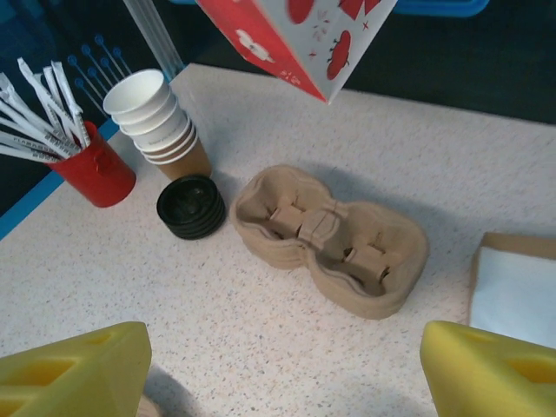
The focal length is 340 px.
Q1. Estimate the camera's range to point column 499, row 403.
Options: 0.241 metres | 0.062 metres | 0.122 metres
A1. 0.062 metres

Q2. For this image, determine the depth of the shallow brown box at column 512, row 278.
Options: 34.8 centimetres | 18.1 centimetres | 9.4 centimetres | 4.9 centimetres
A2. 34.8 centimetres

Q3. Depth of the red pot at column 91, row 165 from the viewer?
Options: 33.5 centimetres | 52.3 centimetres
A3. 52.3 centimetres

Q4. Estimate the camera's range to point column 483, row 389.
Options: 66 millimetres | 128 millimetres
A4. 66 millimetres

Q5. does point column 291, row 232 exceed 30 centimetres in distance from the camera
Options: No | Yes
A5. Yes

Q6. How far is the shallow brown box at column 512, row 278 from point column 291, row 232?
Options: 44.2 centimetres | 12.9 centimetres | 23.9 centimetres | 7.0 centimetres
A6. 23.9 centimetres

